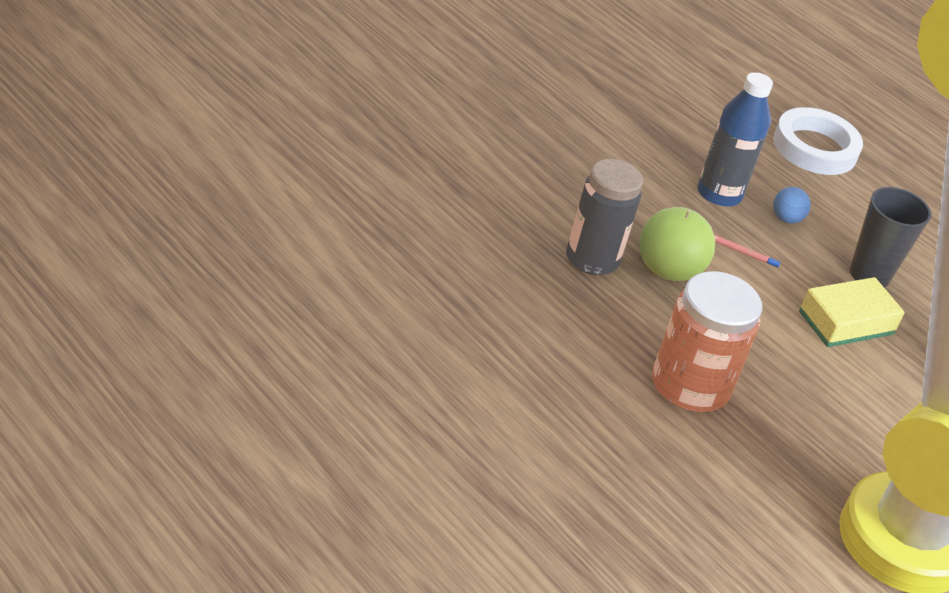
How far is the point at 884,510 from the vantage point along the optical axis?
4.648 feet

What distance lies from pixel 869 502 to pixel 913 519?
5.8 cm

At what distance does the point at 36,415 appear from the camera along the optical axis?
1.386 meters

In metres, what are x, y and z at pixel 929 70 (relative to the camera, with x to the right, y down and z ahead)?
(0.348, -0.173, 1.177)

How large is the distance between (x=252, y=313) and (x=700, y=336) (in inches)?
17.41

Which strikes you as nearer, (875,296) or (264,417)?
(264,417)

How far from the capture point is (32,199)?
1602mm

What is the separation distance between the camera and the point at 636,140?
1.877m

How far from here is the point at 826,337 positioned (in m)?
1.648

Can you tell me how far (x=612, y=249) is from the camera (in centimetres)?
164.4

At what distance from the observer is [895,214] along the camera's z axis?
173.3 centimetres

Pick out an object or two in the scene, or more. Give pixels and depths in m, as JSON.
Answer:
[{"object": "ball", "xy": [792, 204], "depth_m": 1.776}, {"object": "jar", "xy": [605, 216], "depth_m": 1.612}]

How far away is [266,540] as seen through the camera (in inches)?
52.27

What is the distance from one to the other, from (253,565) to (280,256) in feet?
1.319

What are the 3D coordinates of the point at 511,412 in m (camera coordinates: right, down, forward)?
(0.036, 0.113, 1.495)

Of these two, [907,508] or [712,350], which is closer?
[907,508]

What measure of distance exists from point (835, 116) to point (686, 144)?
21.2 centimetres

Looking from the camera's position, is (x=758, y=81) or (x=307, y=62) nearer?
(x=758, y=81)
